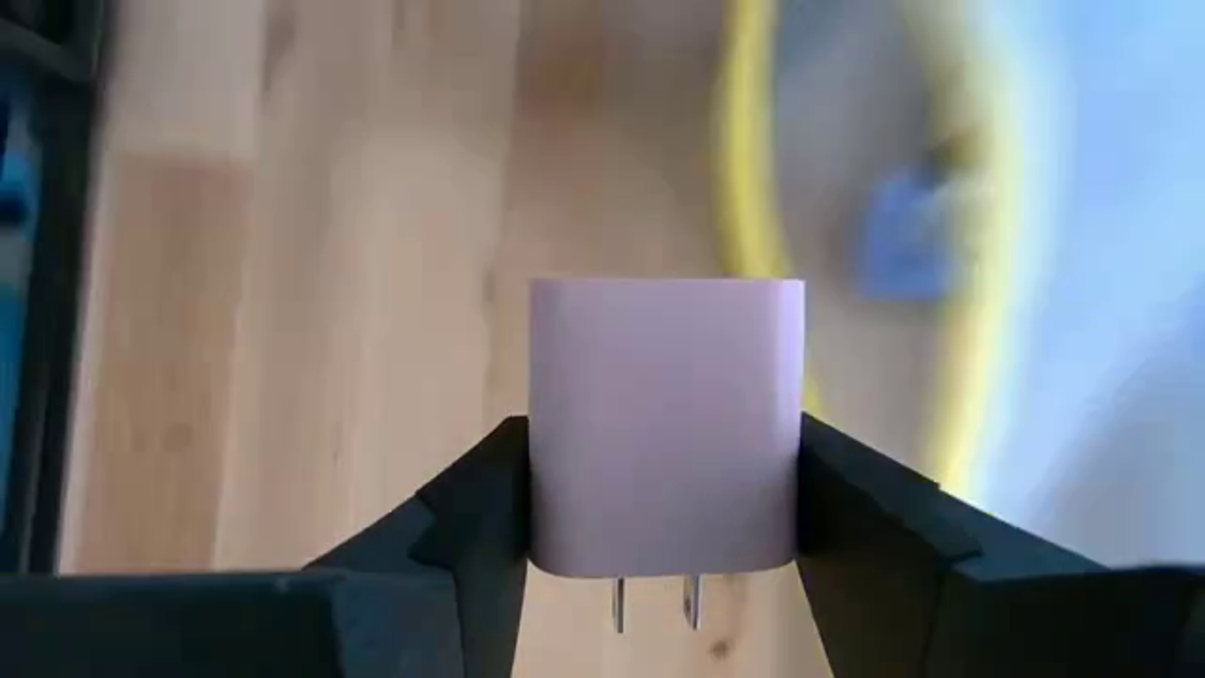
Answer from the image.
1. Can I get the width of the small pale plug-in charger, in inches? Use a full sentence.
Edge to edge, the small pale plug-in charger spans 1.5 inches.
